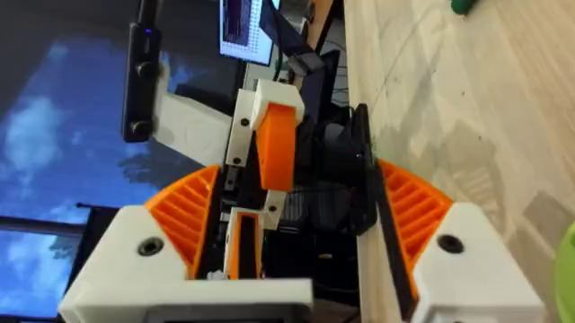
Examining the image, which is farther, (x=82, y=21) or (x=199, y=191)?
(x=82, y=21)

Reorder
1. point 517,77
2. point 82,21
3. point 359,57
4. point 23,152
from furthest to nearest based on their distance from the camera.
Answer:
point 82,21 > point 23,152 > point 359,57 > point 517,77

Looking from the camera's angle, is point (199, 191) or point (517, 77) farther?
point (517, 77)

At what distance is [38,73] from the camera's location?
2.187 metres

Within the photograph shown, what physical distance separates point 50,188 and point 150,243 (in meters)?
2.450

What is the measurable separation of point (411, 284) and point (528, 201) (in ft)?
0.524

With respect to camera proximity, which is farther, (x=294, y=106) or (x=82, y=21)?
(x=82, y=21)

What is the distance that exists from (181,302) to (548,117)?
0.233 meters

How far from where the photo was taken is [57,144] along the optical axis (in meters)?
2.123

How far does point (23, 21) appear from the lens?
2.239 meters

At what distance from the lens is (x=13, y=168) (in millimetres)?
2056

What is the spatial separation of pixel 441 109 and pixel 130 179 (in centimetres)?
220.3

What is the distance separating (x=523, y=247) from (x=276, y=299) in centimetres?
19.2

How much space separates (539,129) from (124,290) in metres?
0.245

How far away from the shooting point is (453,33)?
1.057 ft

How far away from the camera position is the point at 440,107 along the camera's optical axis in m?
0.323

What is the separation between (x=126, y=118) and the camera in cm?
34.7

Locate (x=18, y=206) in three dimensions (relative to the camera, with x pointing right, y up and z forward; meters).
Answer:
(-1.683, -0.309, 2.024)

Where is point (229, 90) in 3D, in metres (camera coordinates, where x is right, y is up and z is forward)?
(-0.477, 0.517, 2.543)

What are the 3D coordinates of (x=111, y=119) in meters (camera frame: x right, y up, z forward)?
(-1.208, 0.250, 2.212)

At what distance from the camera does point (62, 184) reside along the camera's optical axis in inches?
82.03

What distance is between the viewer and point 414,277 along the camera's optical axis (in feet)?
0.331

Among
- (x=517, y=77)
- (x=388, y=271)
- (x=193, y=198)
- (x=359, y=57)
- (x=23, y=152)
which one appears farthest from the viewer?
(x=23, y=152)
